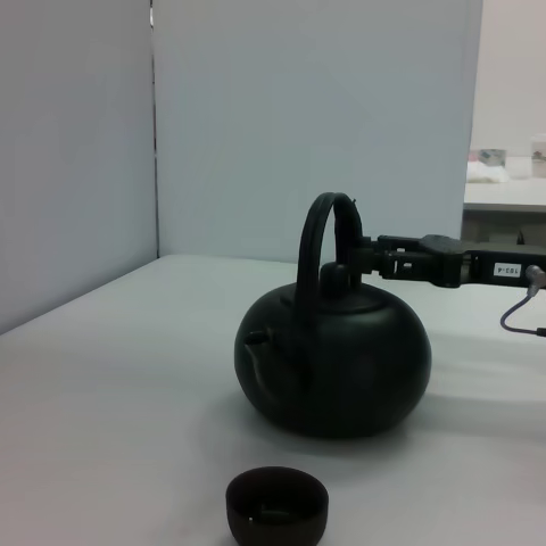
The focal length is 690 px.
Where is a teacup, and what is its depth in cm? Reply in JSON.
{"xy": [276, 505], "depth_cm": 37.0}
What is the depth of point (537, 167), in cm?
213.5
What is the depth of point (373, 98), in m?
0.832
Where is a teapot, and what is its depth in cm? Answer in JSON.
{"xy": [334, 358], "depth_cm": 42.4}
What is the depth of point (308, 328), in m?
0.430
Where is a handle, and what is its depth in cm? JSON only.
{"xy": [317, 228], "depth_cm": 43.2}
